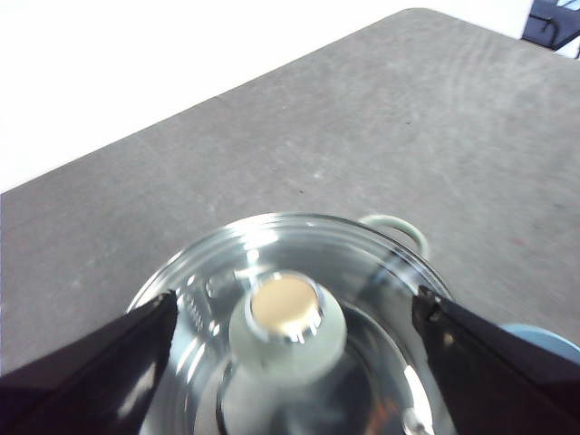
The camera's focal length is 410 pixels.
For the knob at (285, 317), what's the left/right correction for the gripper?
0.6 cm to the left.
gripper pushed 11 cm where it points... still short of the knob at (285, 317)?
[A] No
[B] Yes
[A] No
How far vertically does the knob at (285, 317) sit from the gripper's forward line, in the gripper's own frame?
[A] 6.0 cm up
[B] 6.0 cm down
[B] 6.0 cm down
